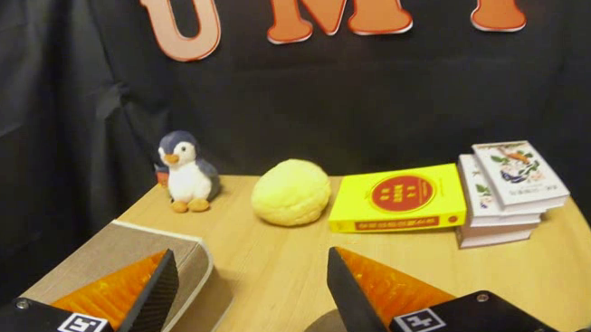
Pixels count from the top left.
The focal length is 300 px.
Q1. If I put my fingers on the right side of the penguin, from the camera's view, are they between the penguin and the yellow bun-shaped toy?
A1. Yes.

Q2. To move the penguin off the picture by the shortest route, should it be slid left or right?
A2. Left.

